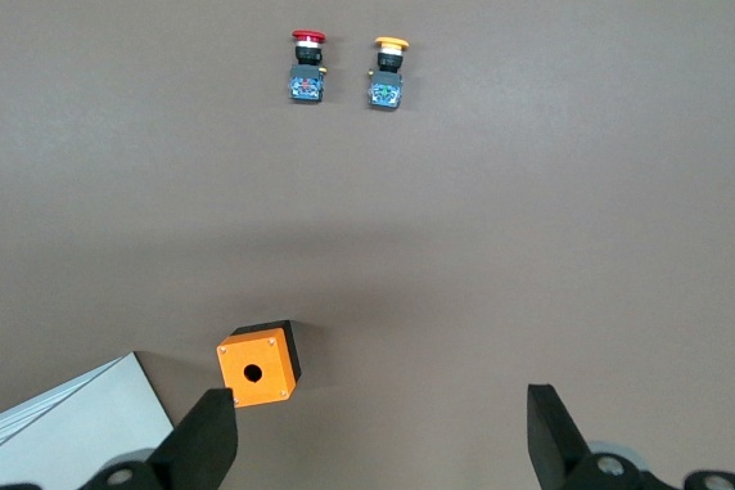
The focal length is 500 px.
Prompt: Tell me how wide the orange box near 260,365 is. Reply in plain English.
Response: Width-wise, the orange box near 260,365 comes in at 8.8 cm.

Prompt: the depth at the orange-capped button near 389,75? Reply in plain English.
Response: The distance from the camera to the orange-capped button near 389,75 is 56.9 cm.

